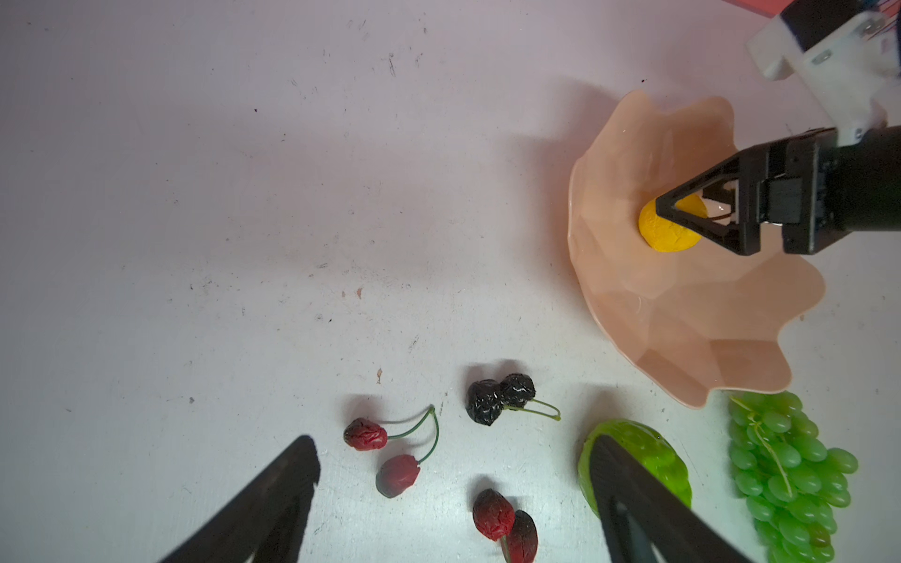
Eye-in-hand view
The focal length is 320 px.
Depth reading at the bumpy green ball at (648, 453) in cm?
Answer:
The z-distance from the camera to the bumpy green ball at (648, 453) is 22.7 centimeters.
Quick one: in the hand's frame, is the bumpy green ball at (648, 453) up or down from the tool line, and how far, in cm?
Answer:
The gripper's vertical error to the bumpy green ball at (648, 453), expressed in its own frame, is 12.1 centimeters down.
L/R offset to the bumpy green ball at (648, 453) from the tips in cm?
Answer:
Centering the tool tip on the bumpy green ball at (648, 453) calls for a sideways translation of 14.4 centimeters right.
